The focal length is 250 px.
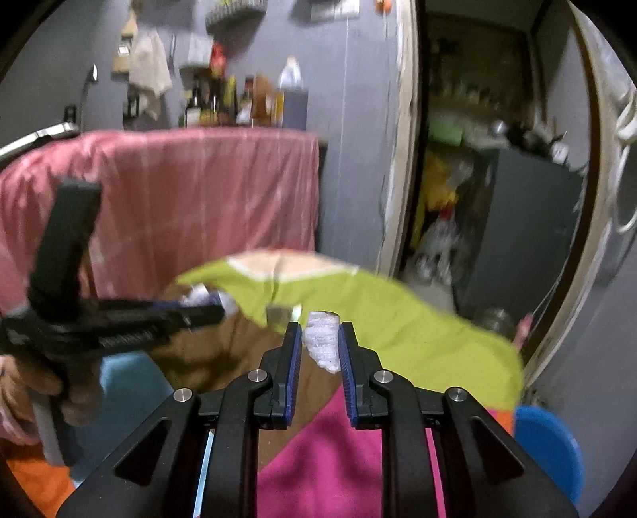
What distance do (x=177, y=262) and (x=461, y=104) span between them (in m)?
2.001

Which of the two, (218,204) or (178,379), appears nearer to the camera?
(178,379)

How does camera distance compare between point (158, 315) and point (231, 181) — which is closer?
point (158, 315)

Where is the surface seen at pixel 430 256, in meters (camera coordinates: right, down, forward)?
(0.732, -0.058, 1.450)

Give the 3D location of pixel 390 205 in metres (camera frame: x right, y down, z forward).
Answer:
(0.221, -0.178, 0.685)

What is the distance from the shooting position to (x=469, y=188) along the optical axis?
4.021 ft

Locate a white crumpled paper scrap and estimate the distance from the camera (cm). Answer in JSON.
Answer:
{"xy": [323, 343], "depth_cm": 11.3}

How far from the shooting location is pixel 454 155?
4.653ft

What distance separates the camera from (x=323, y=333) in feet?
0.388

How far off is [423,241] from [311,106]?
1.177 m

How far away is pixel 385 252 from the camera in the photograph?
0.753 m

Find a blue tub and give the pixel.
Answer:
[546, 446]

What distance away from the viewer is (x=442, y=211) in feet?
4.649

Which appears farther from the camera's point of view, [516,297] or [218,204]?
[516,297]

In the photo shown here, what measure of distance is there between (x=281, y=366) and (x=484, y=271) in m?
1.122

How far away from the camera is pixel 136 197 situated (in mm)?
267

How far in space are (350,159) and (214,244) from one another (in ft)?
1.561

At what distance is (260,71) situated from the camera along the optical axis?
674mm

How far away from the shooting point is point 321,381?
8.77 inches
